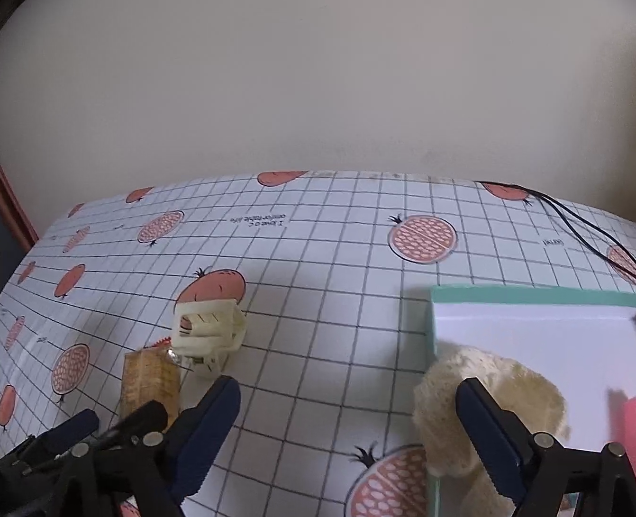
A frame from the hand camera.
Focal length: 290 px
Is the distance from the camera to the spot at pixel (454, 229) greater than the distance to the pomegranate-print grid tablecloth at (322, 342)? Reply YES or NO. YES
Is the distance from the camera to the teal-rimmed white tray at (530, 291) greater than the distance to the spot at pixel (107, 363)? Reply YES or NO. NO
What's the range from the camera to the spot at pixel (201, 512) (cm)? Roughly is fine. 11 cm
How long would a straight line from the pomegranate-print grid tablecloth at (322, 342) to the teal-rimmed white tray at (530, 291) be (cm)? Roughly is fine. 15 cm
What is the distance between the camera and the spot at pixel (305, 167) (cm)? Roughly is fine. 40 cm
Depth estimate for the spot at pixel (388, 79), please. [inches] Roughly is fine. 12 in
